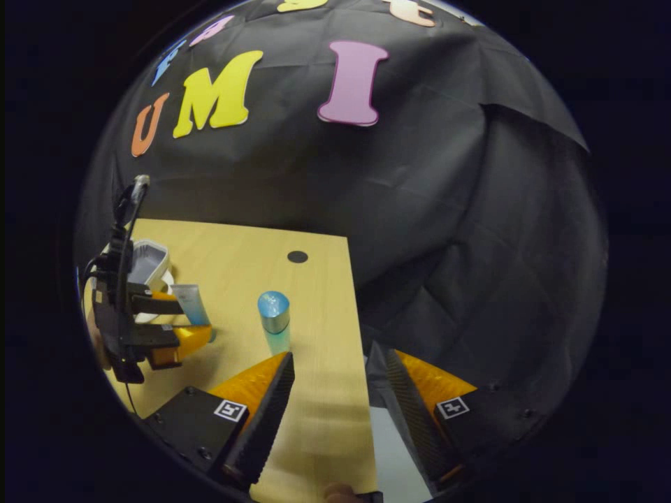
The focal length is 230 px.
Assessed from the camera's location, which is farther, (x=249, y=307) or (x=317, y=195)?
(x=317, y=195)

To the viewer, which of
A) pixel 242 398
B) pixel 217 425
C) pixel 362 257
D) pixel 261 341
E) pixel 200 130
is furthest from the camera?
pixel 362 257

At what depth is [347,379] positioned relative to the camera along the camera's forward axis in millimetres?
334

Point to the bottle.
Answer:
(273, 321)

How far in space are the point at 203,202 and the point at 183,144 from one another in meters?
0.263

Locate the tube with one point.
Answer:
(190, 304)

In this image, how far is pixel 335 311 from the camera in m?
0.482

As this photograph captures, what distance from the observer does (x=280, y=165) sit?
664mm

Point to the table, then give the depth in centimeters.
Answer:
[228,251], 61.5 centimeters

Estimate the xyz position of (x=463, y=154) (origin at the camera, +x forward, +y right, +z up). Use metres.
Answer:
(0.659, 0.446, 0.406)

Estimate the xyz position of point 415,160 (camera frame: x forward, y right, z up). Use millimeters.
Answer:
(677, 261, 349)

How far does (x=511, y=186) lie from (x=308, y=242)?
722mm

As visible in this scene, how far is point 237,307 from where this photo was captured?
443mm

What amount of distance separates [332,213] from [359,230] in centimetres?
12.3

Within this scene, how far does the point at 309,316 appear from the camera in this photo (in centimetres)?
45.8

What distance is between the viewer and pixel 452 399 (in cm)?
6.6

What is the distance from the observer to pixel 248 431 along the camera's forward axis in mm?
53

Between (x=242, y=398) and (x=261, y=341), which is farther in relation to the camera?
(x=261, y=341)

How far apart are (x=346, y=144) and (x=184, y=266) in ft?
2.015

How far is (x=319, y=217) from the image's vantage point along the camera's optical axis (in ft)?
2.537
